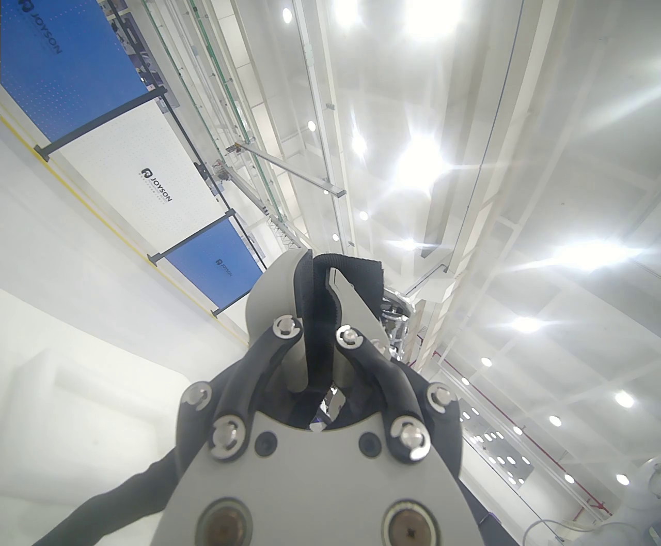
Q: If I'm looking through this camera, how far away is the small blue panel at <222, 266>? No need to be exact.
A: ~3.46 metres.
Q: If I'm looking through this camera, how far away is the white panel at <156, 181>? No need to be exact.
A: ~2.56 metres.
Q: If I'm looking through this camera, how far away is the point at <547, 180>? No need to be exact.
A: ~3.14 metres.
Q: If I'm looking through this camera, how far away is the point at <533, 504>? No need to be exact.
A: ~5.43 metres.
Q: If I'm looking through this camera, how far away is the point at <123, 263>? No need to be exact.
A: ~2.33 metres.
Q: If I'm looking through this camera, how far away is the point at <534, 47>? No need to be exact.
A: ~2.26 metres.
